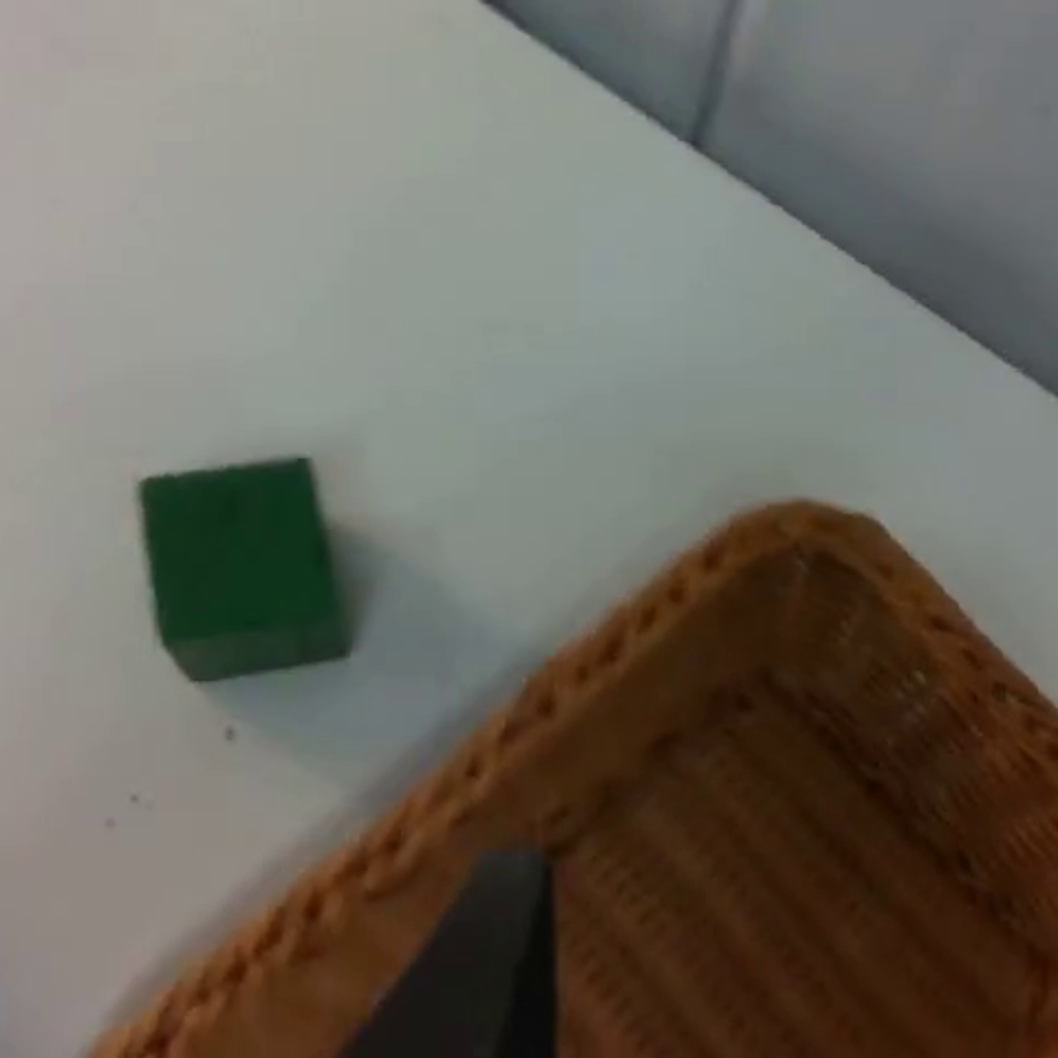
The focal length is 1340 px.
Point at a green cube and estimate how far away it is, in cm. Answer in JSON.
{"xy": [243, 565], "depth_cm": 37.5}
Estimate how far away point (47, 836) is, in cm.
39.4
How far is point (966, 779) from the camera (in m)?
0.40
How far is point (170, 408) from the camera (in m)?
0.44
